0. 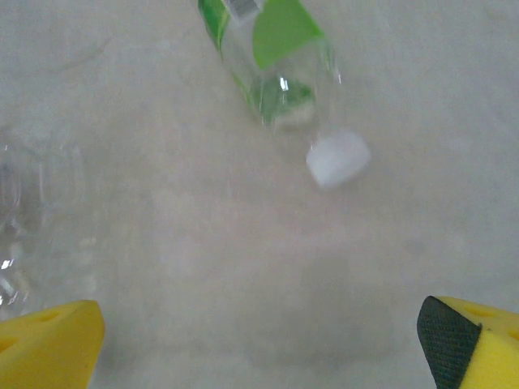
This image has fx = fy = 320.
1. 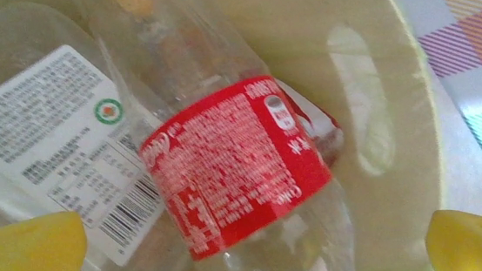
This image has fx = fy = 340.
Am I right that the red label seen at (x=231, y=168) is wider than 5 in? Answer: Nope.
